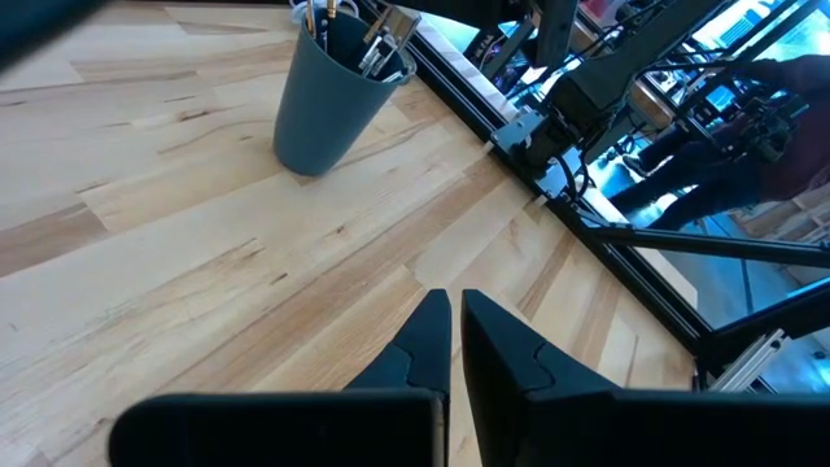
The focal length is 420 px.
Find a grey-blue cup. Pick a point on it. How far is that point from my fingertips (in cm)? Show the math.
Where the fingertips would meet: at (456, 311), depth ≈ 11.0 cm
Grey-blue cup: at (332, 101), depth ≈ 31.2 cm
Ahead = object depth - fingertip depth = 31.2 - 11.0 = 20.2 cm
Right of the fingertips ≈ -7.4 cm
Down from the fingertips ≈ -12.0 cm
Distance = sqrt(ahead^2 + right^2 + down^2) = sqrt(20.2^2 + (-7.4)^2 + (-12.0)^2) = 24.6 cm
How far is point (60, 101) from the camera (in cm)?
29.9
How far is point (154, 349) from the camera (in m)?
0.24
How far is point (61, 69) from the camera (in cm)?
31.5
